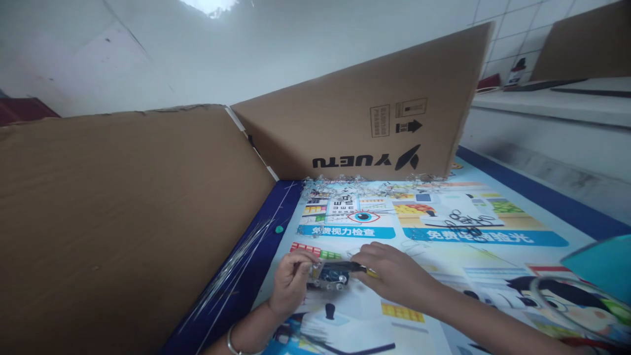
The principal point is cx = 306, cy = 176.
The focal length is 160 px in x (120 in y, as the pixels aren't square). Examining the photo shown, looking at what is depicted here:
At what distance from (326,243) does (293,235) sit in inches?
3.90

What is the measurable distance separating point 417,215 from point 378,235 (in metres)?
0.131

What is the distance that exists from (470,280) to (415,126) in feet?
1.437

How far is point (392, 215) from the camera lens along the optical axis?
42.2 cm

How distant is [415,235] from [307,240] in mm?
256

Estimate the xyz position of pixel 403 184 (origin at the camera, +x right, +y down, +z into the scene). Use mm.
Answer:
(304, 35, 488)

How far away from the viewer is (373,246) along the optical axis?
0.266 metres

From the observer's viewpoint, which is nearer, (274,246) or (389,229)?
(389,229)

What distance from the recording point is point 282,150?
0.625 meters

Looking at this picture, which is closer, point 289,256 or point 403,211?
point 289,256

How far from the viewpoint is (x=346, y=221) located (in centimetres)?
44.1

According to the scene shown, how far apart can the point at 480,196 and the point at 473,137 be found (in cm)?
53.9

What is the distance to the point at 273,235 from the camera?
46.6cm

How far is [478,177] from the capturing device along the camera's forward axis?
1.572 ft

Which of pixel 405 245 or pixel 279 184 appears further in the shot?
pixel 279 184

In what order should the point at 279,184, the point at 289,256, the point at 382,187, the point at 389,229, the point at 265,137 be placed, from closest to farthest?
the point at 289,256 → the point at 389,229 → the point at 382,187 → the point at 265,137 → the point at 279,184

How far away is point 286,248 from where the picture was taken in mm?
406

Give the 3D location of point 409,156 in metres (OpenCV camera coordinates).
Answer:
(0.320, -0.078, 0.481)

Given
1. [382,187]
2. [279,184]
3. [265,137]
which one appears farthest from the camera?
[279,184]

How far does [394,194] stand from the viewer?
0.485 meters

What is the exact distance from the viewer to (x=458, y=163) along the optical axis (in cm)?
56.6

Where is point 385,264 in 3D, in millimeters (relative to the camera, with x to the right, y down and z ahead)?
(110, 163, 215)

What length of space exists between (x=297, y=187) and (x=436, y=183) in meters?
0.492
